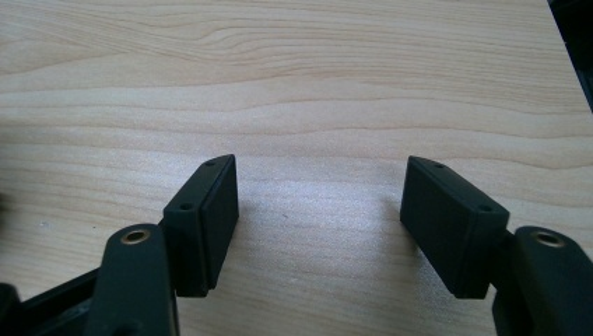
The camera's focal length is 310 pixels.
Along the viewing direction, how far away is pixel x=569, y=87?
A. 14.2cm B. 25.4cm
A
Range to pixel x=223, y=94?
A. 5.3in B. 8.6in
A
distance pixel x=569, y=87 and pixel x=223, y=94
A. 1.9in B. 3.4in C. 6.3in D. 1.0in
C
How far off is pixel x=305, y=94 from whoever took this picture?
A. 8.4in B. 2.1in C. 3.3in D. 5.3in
D
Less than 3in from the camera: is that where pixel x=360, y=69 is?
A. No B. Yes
A
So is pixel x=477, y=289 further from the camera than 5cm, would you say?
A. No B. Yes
B
